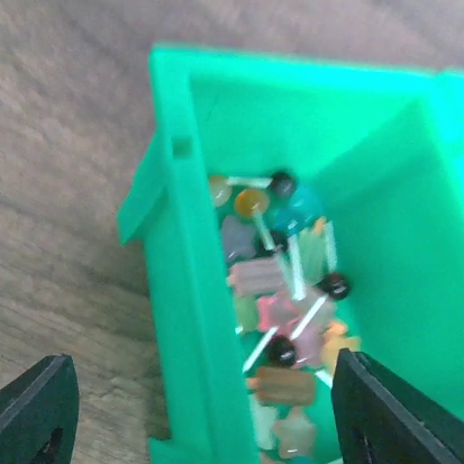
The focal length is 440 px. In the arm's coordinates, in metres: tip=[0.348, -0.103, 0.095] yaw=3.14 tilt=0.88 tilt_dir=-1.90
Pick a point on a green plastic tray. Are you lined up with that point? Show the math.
Green plastic tray: at (447, 233)
Going straight down, the gripper lands at: (185, 381)
Error right in the picture ≈ 0.105 m
Error up in the picture ≈ 0.052 m
Picture right, in the arm's axes = (cos(yaw), sin(yaw)) = (cos(3.14), sin(3.14)) = (-1.000, 0.002)
Picture up, in the arm's axes = (-sin(yaw), cos(yaw)) = (-0.002, -1.000)
Move = error right × picture right + error up × picture up = 0.105 × (-1.000, 0.002) + 0.052 × (-0.002, -1.000) = (-0.105, -0.052) m
Target = tip + move = (0.348, -0.103) + (-0.105, -0.052) = (0.243, -0.155) m
Distance to move = √((-0.105)² + (-0.052)²) = 0.117 m
Lined up (within 0.02 m)? 0.117 ≥ 0.02, so no
